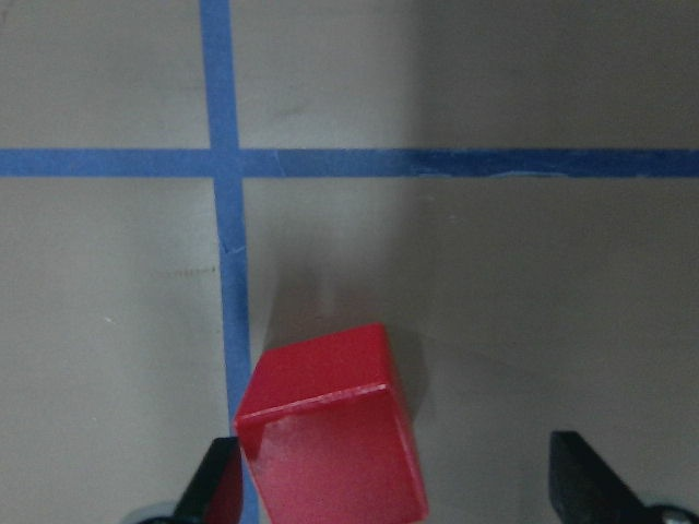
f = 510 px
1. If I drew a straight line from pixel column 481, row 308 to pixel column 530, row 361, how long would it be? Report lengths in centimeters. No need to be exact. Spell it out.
three centimetres
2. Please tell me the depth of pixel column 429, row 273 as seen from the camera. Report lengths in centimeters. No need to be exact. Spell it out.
nineteen centimetres
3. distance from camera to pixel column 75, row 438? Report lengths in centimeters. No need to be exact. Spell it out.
twenty-one centimetres
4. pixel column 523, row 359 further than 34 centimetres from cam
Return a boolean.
false
